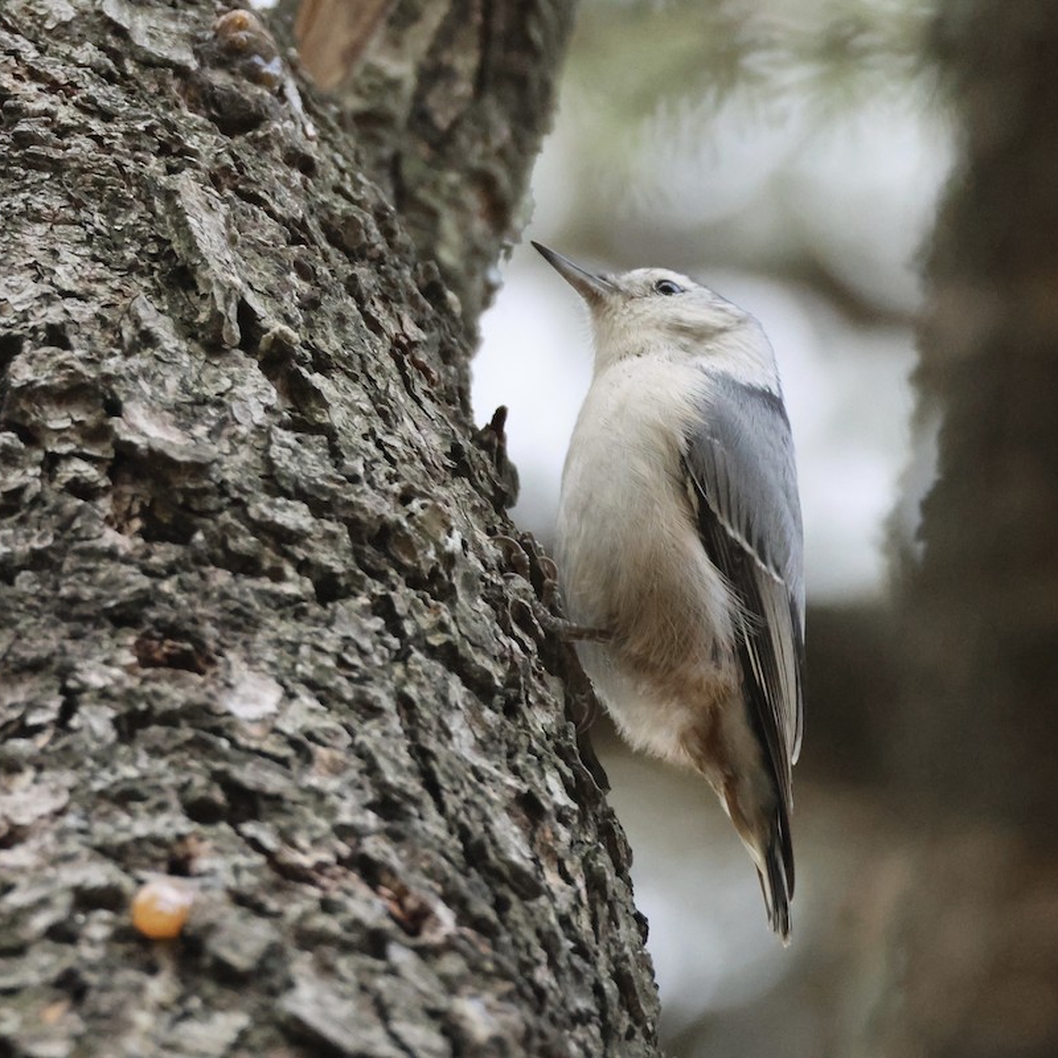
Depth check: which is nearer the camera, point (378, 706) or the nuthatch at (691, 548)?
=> point (378, 706)
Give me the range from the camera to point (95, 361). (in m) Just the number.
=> 0.300
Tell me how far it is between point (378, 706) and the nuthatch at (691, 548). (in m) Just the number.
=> 0.135
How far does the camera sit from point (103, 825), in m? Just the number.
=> 0.264
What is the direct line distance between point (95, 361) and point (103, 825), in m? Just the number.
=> 0.066
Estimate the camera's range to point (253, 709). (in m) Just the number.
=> 0.278
